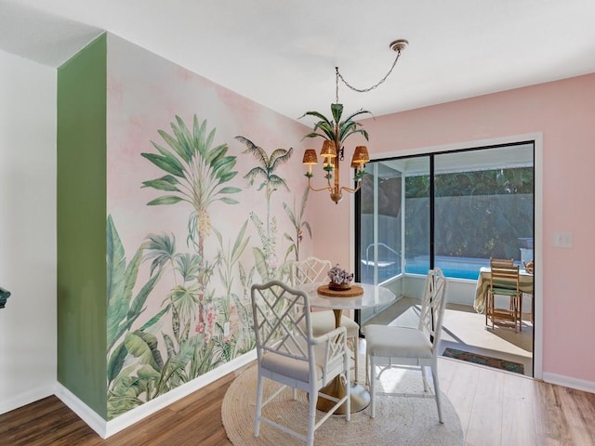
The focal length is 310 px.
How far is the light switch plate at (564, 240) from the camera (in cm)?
266.6
